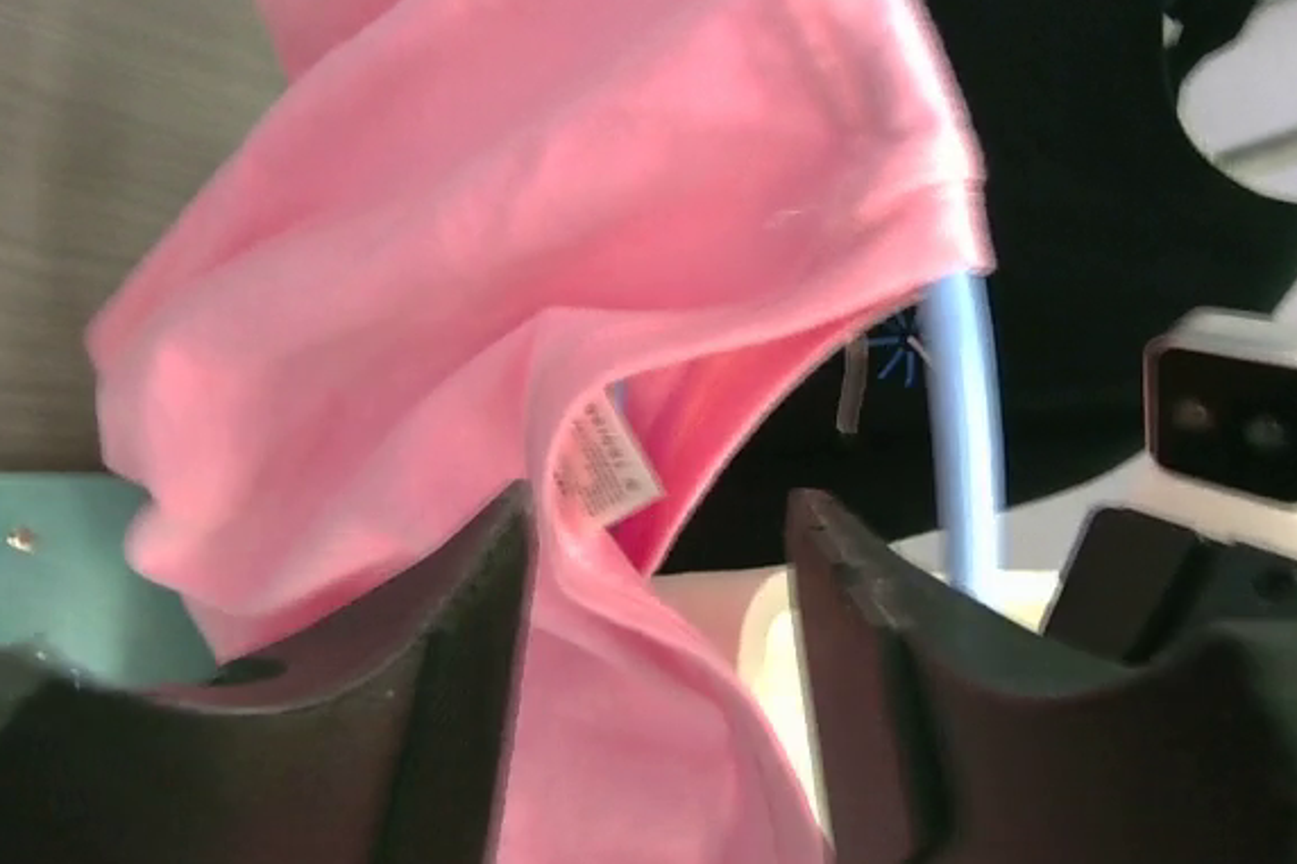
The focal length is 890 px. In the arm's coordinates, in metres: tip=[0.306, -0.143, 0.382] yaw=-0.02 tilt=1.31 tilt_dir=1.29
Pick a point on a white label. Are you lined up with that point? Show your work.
White label: at (608, 479)
Where the gripper would land if lowered vertically: (118, 618)
Gap right in the picture ~ 0.017 m
Gap up in the picture ~ 0.013 m
Picture right, in the arm's axes = (cos(yaw), sin(yaw)) = (cos(-0.02), sin(-0.02)) = (1.000, -0.020)
Picture up, in the arm's axes = (-sin(yaw), cos(yaw)) = (0.020, 1.000)
Move = gap right * picture right + gap up * picture up = 0.017 * (1.000, -0.020) + 0.013 * (0.020, 1.000) = (0.017, 0.013) m
Target = tip + move = (0.306, -0.143) + (0.017, 0.013) = (0.323, -0.130) m
Length of the move = sqrt(0.017**2 + 0.013**2) = 0.021 m
Lined up (within 0.02 m)? 0.021 >= 0.02, so no
